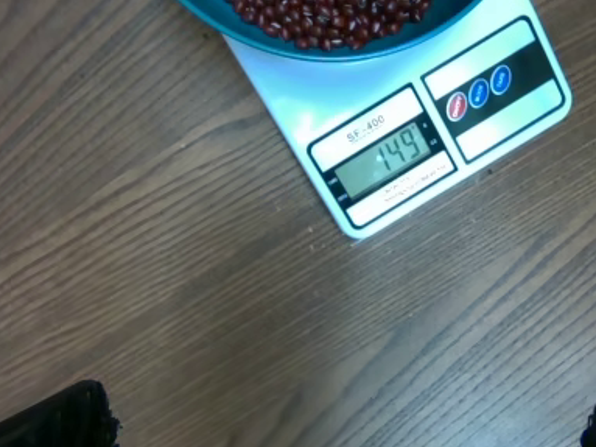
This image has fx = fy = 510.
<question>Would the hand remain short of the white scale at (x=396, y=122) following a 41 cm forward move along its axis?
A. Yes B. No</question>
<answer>B. No</answer>
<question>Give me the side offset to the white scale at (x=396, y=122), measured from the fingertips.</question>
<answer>right 1.9 cm</answer>
